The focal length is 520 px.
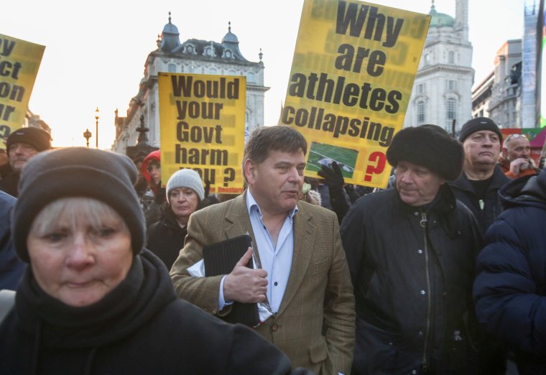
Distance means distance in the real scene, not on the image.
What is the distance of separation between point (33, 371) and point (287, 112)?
3.68 meters

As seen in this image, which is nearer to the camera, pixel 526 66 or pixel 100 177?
pixel 100 177

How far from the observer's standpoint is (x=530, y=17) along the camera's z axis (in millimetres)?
44406

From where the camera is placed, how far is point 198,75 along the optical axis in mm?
6398

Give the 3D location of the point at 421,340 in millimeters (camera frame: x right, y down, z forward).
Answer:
(853, 882, 2990)

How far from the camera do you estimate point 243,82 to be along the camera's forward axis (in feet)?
21.6

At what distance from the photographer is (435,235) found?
10.3 ft

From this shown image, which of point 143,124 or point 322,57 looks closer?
point 322,57

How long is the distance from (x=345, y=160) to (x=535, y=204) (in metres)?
2.29

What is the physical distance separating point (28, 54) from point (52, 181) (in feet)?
18.6

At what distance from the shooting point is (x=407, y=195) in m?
3.23

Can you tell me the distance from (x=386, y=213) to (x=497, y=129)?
65.7 inches

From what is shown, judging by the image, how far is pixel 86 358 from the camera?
147 cm

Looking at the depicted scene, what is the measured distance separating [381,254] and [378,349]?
56 centimetres

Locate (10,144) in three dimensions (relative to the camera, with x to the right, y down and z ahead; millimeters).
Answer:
(-2473, -409, 4898)

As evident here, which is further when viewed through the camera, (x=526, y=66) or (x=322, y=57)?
(x=526, y=66)

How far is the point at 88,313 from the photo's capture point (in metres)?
1.46

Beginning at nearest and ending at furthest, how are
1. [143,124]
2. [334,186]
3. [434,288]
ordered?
1. [434,288]
2. [334,186]
3. [143,124]

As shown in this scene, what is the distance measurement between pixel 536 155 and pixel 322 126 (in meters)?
10.6

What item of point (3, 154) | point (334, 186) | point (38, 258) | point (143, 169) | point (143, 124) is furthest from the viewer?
point (143, 124)

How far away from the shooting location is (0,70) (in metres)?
6.23

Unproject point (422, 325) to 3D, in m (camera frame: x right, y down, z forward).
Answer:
(0.86, 0.79, 2.98)

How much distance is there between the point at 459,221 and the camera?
3.25 m
